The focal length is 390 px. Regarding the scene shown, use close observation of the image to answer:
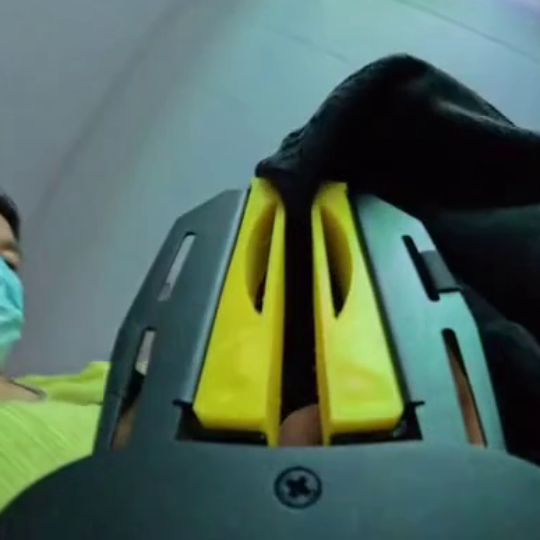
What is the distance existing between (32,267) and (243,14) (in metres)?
2.055

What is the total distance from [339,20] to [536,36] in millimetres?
1088

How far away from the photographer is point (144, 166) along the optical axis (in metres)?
2.098

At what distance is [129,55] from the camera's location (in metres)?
2.089

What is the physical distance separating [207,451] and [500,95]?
2029 mm

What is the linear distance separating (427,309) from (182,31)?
256.8cm

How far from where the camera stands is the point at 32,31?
148.7cm

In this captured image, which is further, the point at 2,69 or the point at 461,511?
the point at 2,69

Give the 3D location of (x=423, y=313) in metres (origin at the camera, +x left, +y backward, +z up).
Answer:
(-0.031, -0.076, -0.010)

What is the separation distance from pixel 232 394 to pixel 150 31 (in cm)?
262.4

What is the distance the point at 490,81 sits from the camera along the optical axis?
1544mm

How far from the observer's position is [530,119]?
1.479 metres

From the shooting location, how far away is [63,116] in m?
1.986

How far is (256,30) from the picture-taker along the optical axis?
1.938m

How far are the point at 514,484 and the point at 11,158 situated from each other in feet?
7.937

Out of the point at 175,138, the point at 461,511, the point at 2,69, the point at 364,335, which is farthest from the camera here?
the point at 175,138

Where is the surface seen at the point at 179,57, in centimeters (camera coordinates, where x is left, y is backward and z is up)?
(57.5, -208.1, 125.0)

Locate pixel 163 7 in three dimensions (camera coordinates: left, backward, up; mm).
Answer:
(709, -2029, 1602)

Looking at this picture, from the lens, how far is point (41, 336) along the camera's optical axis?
222.6 cm

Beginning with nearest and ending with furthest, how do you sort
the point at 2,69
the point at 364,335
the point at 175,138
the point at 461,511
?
the point at 461,511, the point at 364,335, the point at 2,69, the point at 175,138

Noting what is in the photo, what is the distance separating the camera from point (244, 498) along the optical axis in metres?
0.051

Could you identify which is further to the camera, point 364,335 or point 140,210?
point 140,210

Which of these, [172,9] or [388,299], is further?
[172,9]
